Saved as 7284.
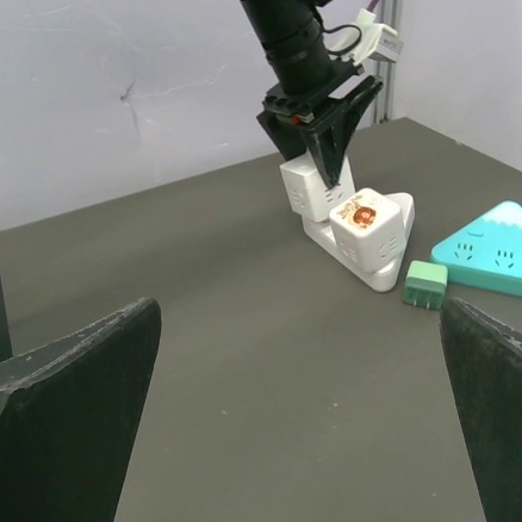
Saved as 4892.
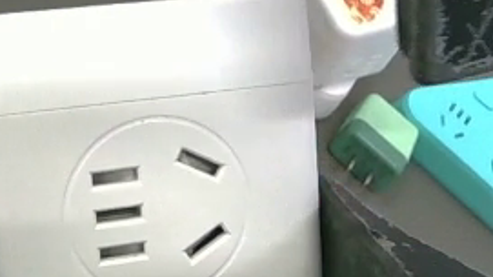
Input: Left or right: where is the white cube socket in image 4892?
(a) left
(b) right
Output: a
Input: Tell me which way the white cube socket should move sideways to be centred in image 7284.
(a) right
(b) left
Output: b
